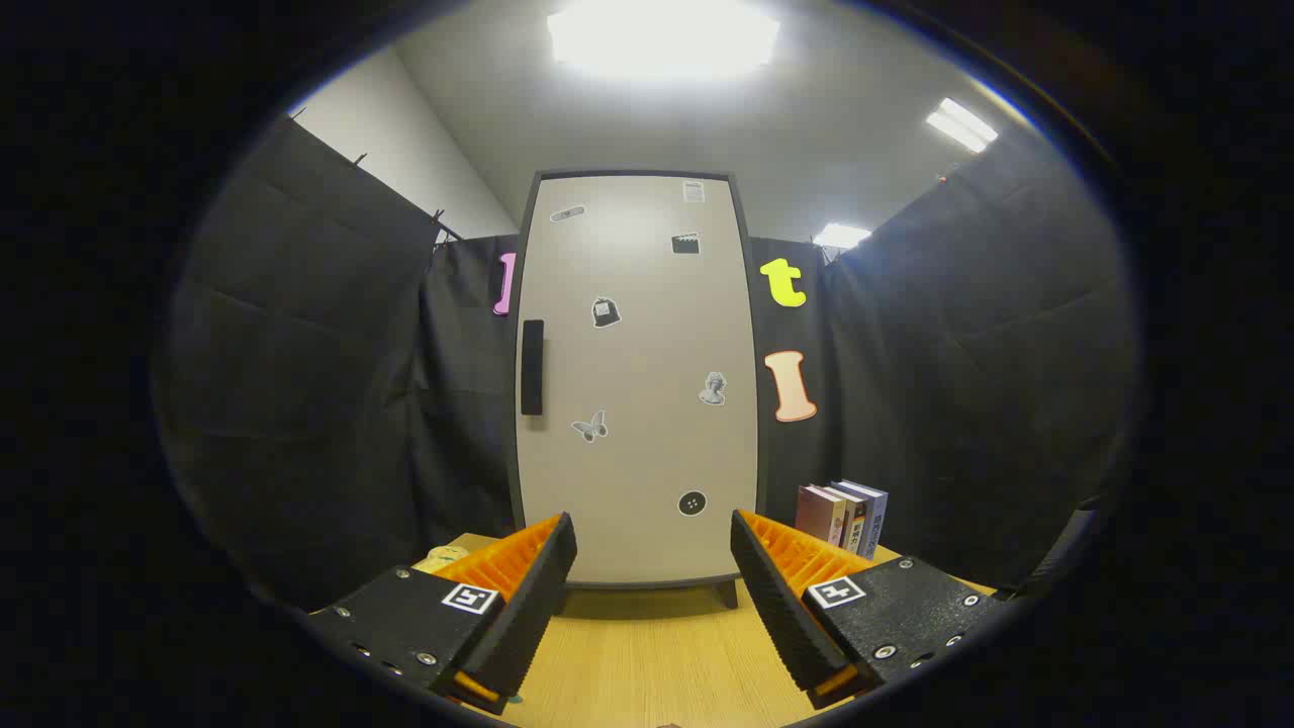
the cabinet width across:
33.0 cm
